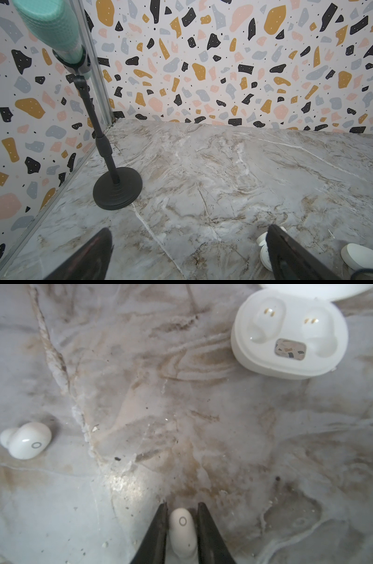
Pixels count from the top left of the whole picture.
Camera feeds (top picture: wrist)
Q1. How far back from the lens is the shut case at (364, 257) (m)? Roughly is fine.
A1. 0.27 meters

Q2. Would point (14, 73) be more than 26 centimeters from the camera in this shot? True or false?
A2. true

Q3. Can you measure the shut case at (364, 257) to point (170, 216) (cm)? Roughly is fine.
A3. 37 centimeters

